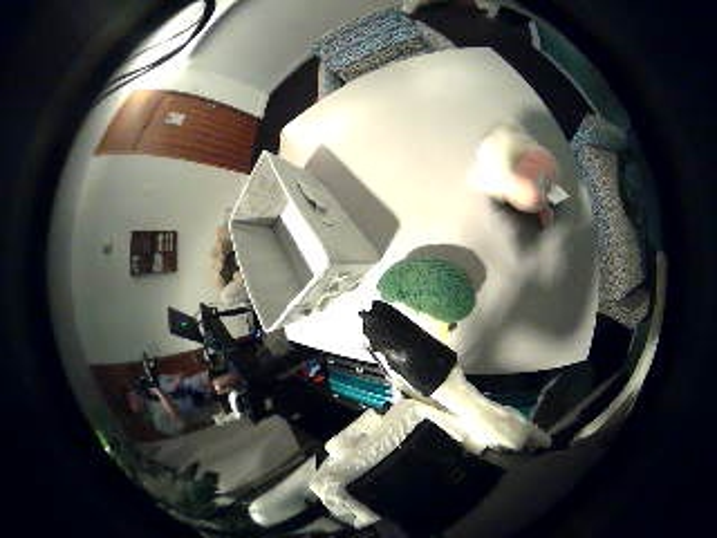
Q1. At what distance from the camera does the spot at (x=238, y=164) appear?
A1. 209.0 centimetres.

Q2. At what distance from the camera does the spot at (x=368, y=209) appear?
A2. 35.0 centimetres.

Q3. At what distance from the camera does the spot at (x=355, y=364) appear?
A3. 43.5 centimetres.

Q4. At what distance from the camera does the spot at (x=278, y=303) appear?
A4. 36.0 centimetres.

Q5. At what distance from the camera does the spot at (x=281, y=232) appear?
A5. 49.2 centimetres.

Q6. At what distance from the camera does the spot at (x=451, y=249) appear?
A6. 26.7 centimetres.

